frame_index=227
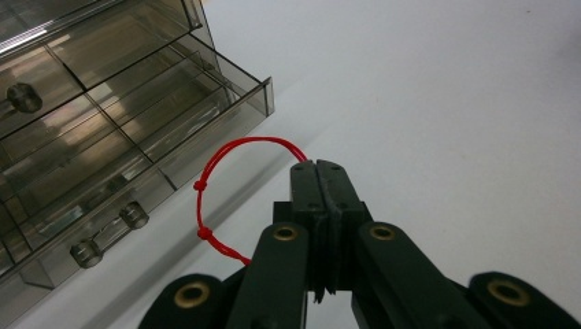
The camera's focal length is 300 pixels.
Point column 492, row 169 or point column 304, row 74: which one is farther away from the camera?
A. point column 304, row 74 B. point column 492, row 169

A.

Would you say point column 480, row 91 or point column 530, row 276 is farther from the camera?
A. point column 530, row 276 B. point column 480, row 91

B.

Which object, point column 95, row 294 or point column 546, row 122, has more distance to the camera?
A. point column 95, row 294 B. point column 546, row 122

B.

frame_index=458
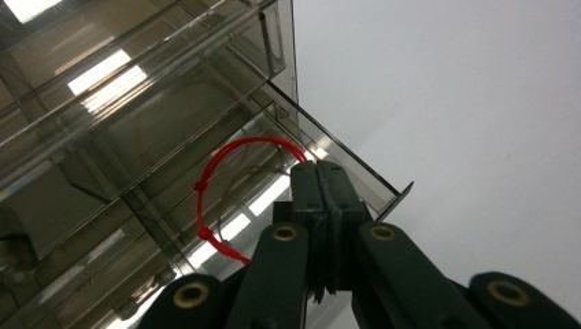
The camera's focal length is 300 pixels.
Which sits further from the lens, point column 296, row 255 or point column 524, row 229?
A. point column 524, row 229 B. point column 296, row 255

A.

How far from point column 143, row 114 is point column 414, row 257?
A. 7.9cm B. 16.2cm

A.

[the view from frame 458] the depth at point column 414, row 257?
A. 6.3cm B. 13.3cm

A.

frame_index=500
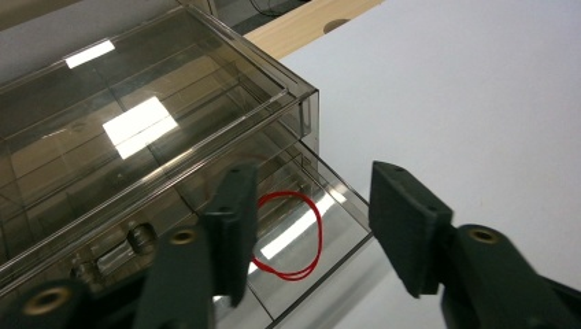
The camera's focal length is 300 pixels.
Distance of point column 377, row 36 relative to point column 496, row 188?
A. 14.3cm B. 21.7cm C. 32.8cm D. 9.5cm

B.

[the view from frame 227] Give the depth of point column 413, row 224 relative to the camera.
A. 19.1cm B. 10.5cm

A.

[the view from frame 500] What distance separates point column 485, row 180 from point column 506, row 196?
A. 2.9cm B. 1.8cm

B.

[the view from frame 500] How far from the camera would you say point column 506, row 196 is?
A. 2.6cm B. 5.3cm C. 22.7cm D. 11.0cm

C.

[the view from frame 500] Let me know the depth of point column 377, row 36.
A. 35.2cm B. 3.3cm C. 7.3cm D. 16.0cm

A.

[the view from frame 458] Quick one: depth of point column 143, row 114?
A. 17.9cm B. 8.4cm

B.

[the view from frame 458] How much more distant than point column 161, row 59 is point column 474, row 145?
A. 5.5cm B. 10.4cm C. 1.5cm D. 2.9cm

B.

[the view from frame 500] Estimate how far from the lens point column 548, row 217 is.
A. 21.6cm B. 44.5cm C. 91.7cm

A.

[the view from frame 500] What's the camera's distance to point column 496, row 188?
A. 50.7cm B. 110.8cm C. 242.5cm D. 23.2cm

D.

